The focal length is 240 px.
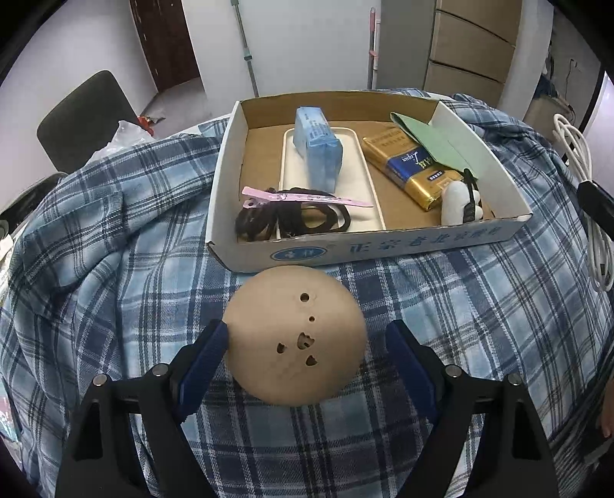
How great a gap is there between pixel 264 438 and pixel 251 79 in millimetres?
1300

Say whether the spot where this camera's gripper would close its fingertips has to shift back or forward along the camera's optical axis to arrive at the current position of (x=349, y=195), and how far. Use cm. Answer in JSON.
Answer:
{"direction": "forward", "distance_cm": 4.1}

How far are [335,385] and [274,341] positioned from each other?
0.124 feet

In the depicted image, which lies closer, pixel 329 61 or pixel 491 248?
pixel 491 248

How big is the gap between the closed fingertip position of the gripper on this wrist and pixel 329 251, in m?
0.041

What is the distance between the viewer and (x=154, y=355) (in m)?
0.125

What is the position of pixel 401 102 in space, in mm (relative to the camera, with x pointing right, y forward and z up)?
(108, 210, 180)

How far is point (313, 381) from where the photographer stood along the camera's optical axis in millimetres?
104

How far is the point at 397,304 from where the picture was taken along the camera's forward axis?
137 millimetres

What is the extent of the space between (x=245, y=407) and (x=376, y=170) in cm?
20.7

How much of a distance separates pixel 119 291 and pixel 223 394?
0.392ft

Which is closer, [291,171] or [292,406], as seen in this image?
[292,406]

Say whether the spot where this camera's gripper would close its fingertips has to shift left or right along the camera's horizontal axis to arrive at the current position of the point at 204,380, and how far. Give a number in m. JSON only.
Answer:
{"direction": "left", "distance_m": 0.041}

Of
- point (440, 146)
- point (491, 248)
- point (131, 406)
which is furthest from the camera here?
point (440, 146)

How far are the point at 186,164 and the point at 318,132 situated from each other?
0.411 feet

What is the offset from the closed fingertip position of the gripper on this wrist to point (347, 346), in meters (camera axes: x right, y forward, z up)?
(0.021, -0.019, -0.009)

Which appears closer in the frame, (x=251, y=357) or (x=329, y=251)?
(x=251, y=357)

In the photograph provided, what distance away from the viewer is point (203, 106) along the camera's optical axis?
6.252 feet

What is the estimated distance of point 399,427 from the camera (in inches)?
3.98

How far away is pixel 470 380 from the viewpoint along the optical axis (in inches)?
2.41

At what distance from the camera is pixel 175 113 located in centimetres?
192.2

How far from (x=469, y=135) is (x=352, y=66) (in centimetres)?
118.1

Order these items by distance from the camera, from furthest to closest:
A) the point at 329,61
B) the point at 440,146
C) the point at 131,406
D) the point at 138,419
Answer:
the point at 329,61 > the point at 440,146 > the point at 138,419 > the point at 131,406

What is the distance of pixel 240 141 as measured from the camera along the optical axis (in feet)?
0.637

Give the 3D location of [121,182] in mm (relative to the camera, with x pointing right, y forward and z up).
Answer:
(-155, 145, 64)

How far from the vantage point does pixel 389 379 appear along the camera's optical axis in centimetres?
11.7

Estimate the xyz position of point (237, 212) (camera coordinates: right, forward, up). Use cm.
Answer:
(-5.0, 16.3, 3.3)
